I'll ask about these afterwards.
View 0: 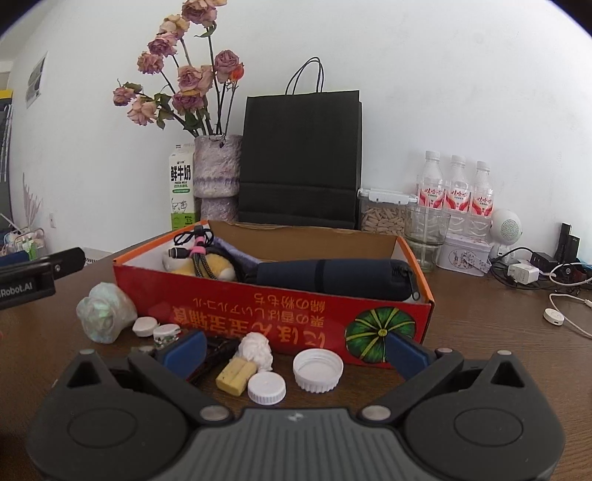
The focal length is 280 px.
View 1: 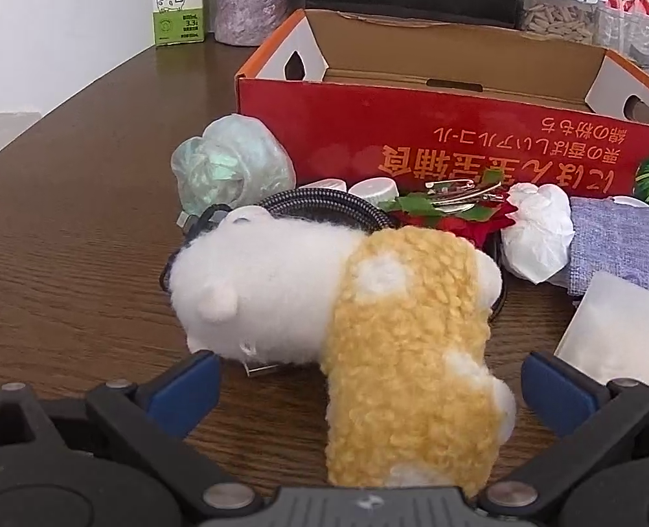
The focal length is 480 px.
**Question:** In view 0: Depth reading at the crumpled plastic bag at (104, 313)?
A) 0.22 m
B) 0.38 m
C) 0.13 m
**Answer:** A

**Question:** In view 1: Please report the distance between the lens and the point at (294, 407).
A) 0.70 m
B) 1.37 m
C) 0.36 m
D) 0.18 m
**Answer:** D

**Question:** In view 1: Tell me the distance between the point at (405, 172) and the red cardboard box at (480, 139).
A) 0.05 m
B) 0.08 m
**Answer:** A

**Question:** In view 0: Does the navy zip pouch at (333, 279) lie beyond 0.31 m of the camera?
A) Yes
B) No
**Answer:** B

